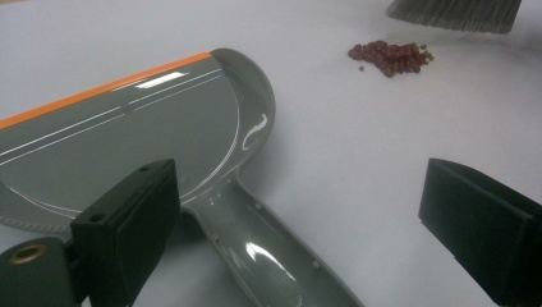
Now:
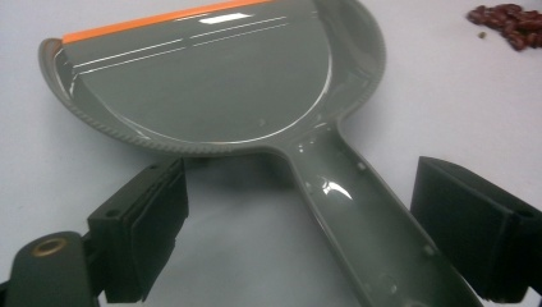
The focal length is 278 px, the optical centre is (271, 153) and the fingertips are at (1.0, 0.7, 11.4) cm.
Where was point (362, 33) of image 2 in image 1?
[258, 85]
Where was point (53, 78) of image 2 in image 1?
out of view
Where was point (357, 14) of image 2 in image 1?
[254, 69]
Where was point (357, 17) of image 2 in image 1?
[254, 71]
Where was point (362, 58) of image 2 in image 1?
[261, 107]
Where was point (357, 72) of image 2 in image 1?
[258, 121]
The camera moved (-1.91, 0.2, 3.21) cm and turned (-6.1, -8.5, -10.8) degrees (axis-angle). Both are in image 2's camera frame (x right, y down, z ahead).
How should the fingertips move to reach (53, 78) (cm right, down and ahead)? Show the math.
Same point in image 1: out of view, so can't triangulate
Depth by eye ≈ 14.6 cm
Right of the camera ≈ -11.6 cm
Down from the camera ≈ -4.0 cm
Offset = (right, down, depth) - fingertips = (-11.6, -4.0, 14.6) - (1.0, 0.7, 11.4) = (-12.6, -4.7, 3.2) cm
If I closed now, would that point be between the fingertips? no
